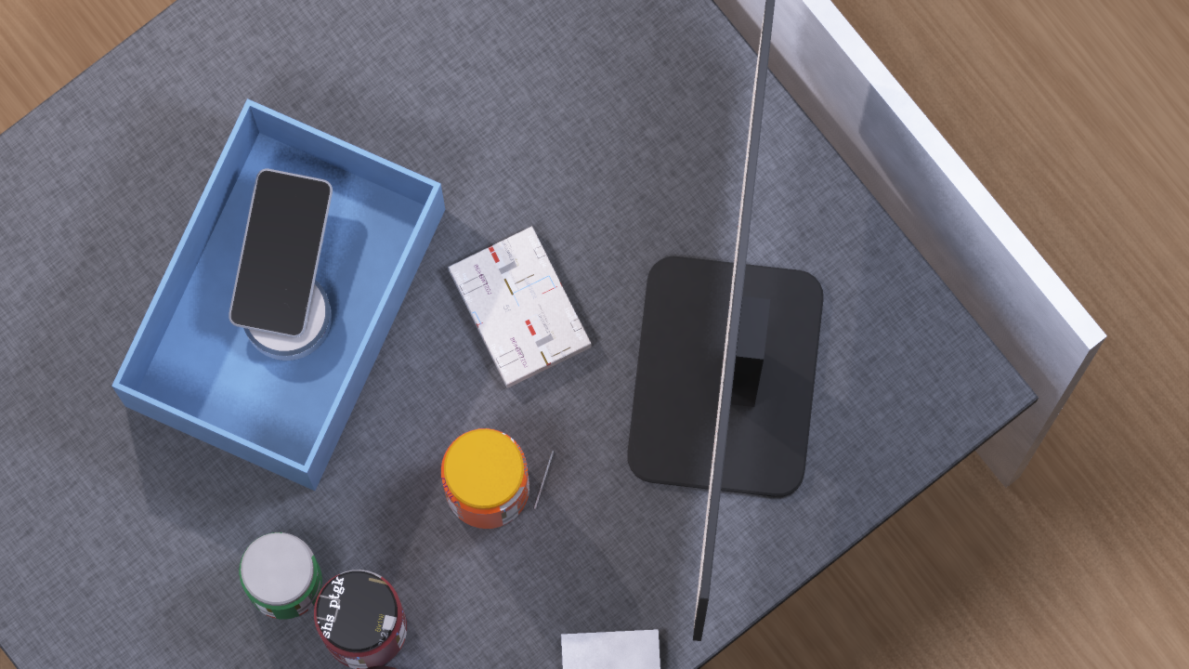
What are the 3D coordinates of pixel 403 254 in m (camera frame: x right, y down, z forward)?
(-0.178, -0.075, 4.268)

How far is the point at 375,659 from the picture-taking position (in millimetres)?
4248

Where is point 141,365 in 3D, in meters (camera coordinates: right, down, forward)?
(-0.429, 0.029, 4.326)

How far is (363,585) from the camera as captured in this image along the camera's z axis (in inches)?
165.12

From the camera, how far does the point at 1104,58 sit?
510.8cm

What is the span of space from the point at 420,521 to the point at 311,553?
0.446 ft

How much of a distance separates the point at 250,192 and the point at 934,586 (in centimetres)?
101.8

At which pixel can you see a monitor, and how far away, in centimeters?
[697,365], 436.0 centimeters

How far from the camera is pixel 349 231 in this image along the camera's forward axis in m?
4.391

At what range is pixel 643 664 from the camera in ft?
14.112

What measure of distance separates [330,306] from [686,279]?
0.342 m

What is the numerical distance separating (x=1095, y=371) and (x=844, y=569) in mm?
356

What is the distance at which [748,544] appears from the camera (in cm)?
434.0

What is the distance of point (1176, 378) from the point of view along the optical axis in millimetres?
5044

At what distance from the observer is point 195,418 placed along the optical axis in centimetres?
424.2
